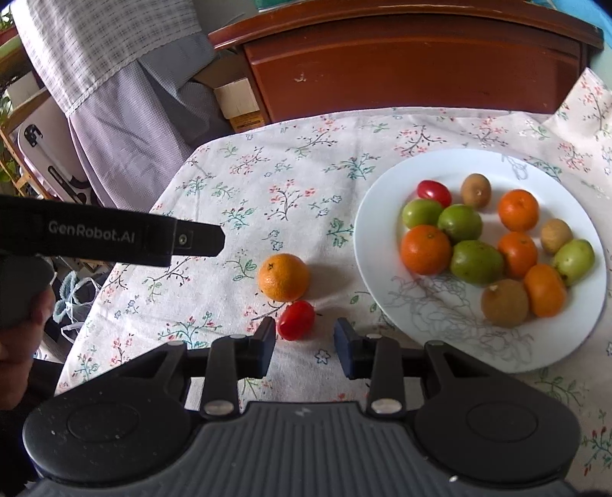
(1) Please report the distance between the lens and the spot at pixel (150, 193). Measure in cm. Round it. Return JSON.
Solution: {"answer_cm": 55}
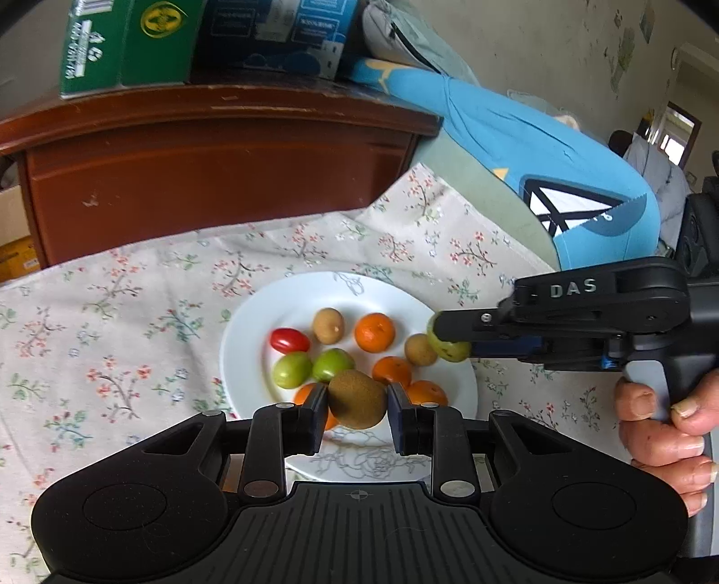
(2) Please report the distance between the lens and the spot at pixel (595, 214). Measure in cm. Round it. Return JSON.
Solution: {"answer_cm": 26}
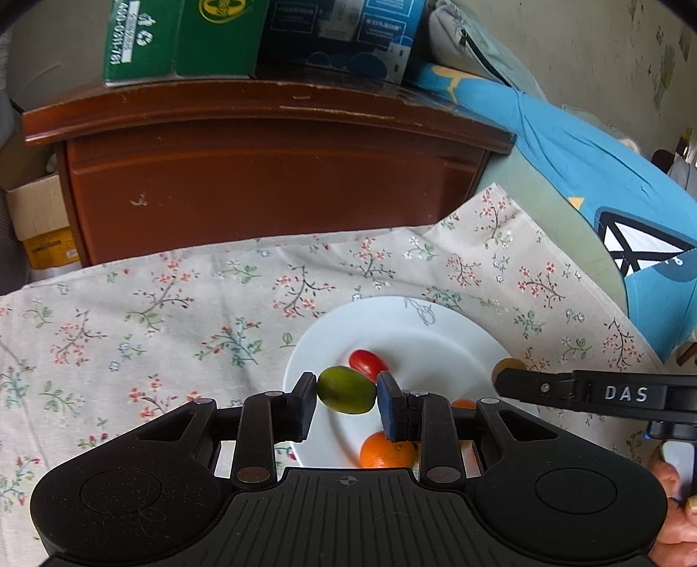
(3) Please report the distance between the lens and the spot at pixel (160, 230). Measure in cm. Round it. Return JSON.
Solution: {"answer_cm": 25}
